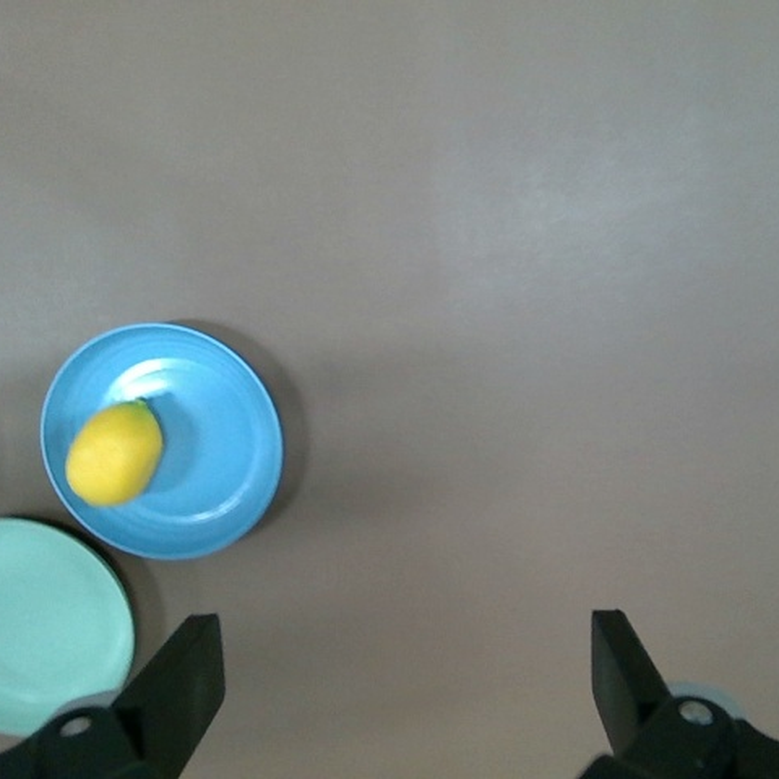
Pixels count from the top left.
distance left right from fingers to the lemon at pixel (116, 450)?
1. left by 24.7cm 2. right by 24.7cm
1
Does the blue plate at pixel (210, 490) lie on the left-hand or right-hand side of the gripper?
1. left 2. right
1
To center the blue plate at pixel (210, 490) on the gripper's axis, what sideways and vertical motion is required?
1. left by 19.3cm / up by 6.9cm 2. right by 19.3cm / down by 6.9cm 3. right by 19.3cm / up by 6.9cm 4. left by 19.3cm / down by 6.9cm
4
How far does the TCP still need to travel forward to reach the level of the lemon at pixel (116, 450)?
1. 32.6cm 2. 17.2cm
1
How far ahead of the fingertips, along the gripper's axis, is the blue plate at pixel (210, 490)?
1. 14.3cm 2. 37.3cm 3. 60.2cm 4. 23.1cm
2
